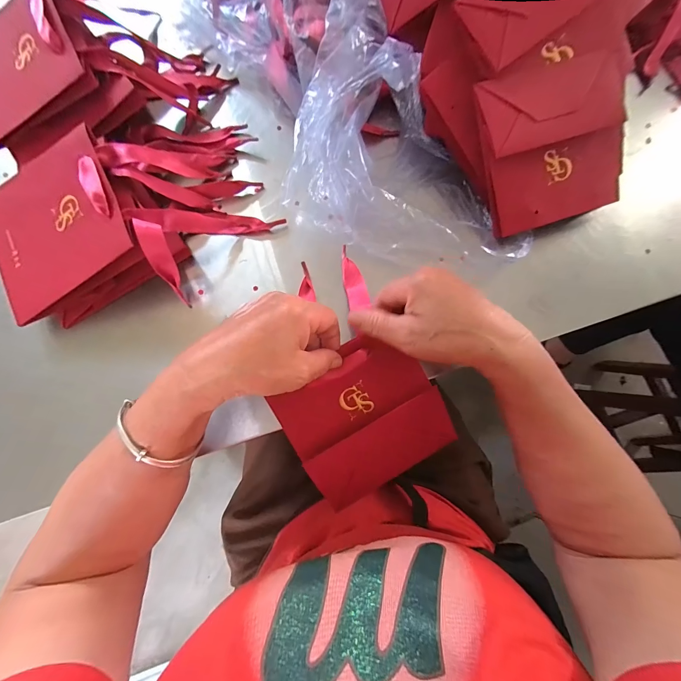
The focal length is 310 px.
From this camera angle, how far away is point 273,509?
0.416 metres

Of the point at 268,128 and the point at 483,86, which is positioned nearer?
the point at 483,86

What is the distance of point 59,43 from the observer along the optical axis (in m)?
0.308

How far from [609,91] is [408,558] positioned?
461mm

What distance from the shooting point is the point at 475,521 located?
0.385 meters

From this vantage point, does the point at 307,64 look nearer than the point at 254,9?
Yes

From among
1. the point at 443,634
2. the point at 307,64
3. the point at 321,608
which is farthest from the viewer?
the point at 307,64

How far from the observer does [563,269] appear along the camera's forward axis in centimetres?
33.0

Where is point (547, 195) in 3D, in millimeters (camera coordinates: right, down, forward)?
(207, -144, 316)

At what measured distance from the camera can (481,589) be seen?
0.205 metres

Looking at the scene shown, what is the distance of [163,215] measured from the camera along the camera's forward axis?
29.8cm

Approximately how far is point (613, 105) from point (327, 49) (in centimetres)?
28.6

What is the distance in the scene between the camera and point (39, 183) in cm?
30.5

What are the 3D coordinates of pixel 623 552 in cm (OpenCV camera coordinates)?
(19.9, 14.9, 21.6)

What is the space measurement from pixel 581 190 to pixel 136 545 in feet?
1.662

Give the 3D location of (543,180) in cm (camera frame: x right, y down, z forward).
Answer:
(20.3, -15.9, 31.5)

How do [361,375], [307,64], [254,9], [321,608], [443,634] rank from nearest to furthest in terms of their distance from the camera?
[443,634], [321,608], [361,375], [307,64], [254,9]

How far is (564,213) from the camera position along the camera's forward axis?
317 millimetres

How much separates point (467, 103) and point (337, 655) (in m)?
0.461

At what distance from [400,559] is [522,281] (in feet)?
0.940

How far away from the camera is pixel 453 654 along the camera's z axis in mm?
178

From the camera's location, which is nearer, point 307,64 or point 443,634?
point 443,634

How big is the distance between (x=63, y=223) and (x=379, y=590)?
0.407 metres
